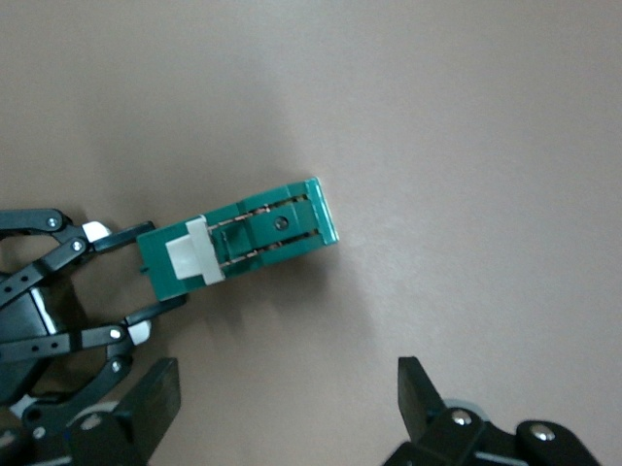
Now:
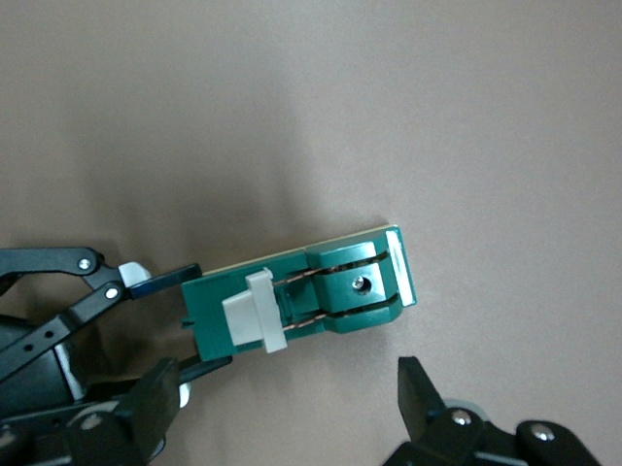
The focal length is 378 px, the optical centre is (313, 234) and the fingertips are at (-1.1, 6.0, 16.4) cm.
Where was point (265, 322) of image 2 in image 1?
[203, 259]
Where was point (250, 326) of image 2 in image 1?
[190, 263]
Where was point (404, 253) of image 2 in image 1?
[324, 200]
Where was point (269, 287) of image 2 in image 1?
[204, 230]
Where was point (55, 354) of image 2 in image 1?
[32, 296]
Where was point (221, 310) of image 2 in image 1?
[166, 252]
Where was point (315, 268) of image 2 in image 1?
[244, 213]
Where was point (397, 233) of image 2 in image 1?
[317, 183]
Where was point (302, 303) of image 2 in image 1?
[237, 245]
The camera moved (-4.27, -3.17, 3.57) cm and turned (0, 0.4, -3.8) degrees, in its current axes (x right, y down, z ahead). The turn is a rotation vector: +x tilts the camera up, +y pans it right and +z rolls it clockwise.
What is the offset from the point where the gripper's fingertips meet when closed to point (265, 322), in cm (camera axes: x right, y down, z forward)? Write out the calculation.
Same point in image 1: (203, 259)
Lens distortion: small
With the camera's turn undone = (203, 259) rotated by (0, -0.4, 3.8) degrees = (199, 252)
Disparity in y = 252 - 322 = -70 px
Pixels from centre = 252 - 234 = 18 px
Depth = (focal length * move down - pixels from centre * move ahead) / disparity = (378 * (-3.17) - 18 * 3.57) / (-70) = (-1198.26 - 64.26) / (-70) = -1262.52 / (-70) = 18.0 cm
Right of the camera = (x - centre x) * depth / focal length = (265 - 313) * 18.0 / 378 = -2.3 cm
Down from the camera = (y - centre y) * depth / focal length = (322 - 234) * 18.0 / 378 = 4.2 cm
From the fingertips = (right, down, depth) - fingertips = (-2.3, 4.2, 18.0) - (-1.1, 6.0, 16.4) = (-1.2, -1.8, 1.6) cm
Between the fingers? no
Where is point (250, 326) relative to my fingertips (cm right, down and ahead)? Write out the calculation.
Same point in image 1: (190, 263)
Lens distortion: small
With the camera's turn undone = (190, 263) rotated by (0, -0.4, 3.8) degrees = (185, 255)
Disparity in y = 255 - 326 = -71 px
Pixels from centre = 255 - 234 = 21 px
Depth = (focal length * move down - pixels from centre * move ahead) / disparity = (378 * (-3.17) - 21 * 3.57) / (-71) = (-1198.26 - 74.97) / (-71) = -1273.23 / (-71) = 17.9 cm
Right of the camera = (x - centre x) * depth / focal length = (250 - 313) * 17.9 / 378 = -3.0 cm
Down from the camera = (y - centre y) * depth / focal length = (326 - 234) * 17.9 / 378 = 4.4 cm
From the fingertips = (right, down, depth) - fingertips = (-3.0, 4.4, 17.9) - (-1.1, 6.0, 16.4) = (-1.9, -1.6, 1.5) cm
Between the fingers? no
